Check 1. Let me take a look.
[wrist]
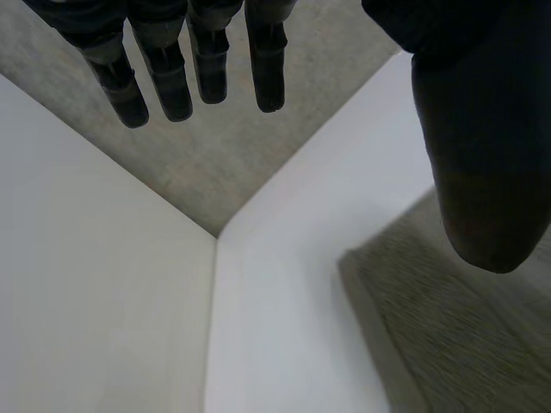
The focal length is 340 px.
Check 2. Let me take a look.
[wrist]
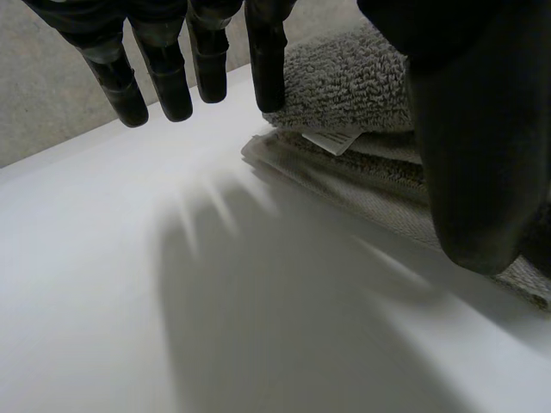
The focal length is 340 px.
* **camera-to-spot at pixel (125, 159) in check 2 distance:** 37.6 centimeters
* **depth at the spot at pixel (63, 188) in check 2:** 35.7 centimeters
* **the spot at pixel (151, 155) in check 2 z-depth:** 36.0 centimeters
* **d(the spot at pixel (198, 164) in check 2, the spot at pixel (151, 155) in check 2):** 9.1 centimeters
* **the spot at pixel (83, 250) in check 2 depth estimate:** 23.0 centimeters
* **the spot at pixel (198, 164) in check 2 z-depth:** 29.8 centimeters
